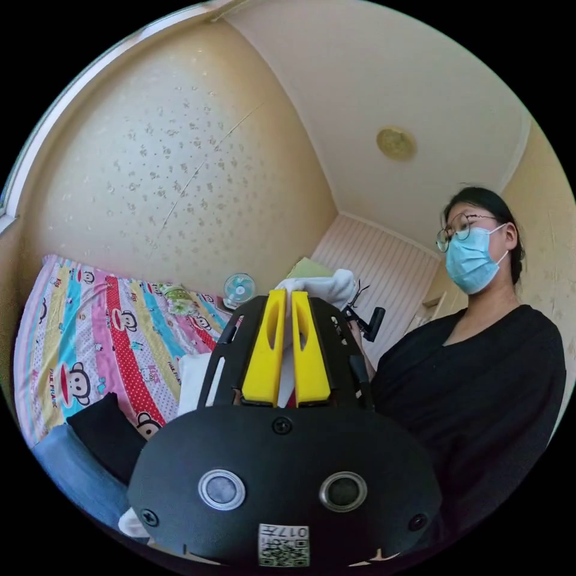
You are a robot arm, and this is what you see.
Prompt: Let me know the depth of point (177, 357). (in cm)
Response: 80.2 centimeters from the camera.

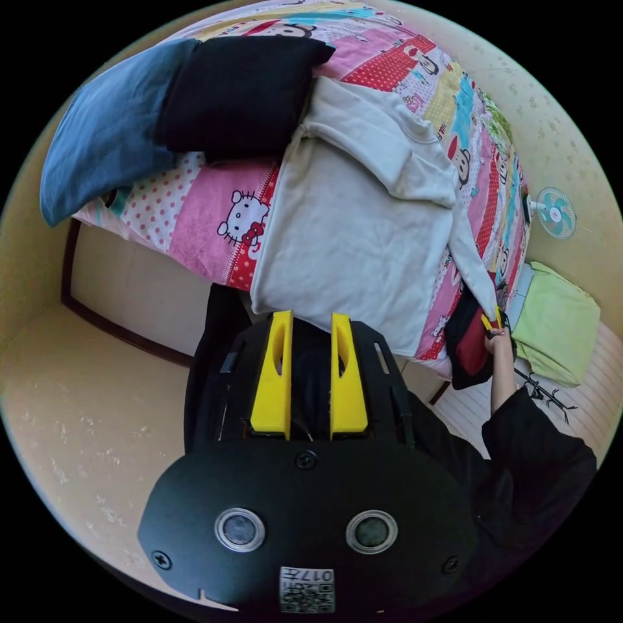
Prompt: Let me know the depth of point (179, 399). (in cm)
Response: 66.3 centimeters from the camera.

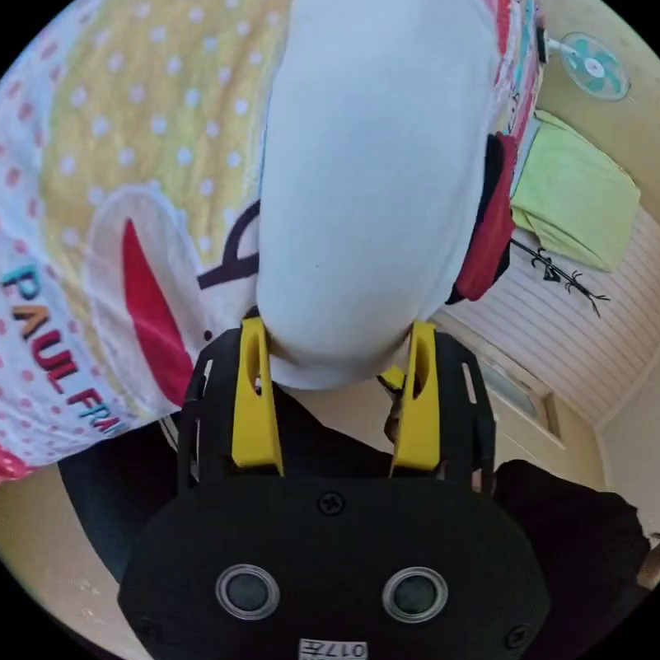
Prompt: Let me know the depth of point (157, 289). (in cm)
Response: 9.0 centimeters from the camera.

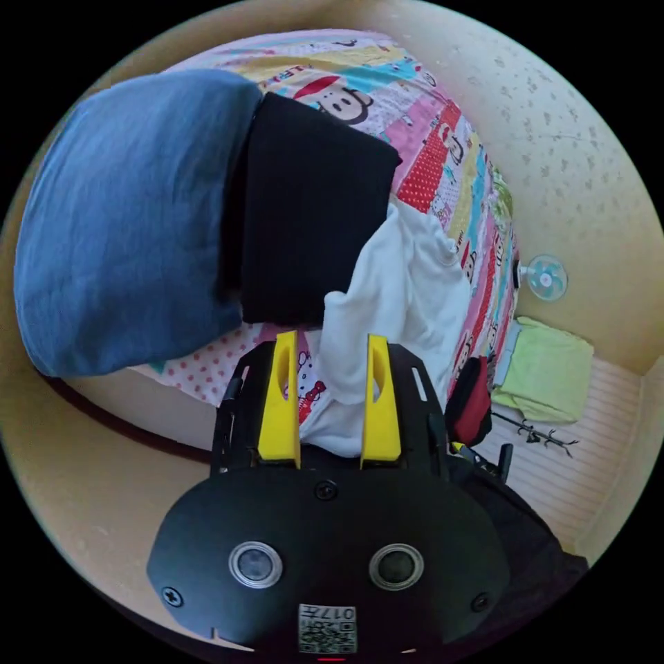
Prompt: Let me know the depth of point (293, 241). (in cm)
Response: 17.0 centimeters from the camera.

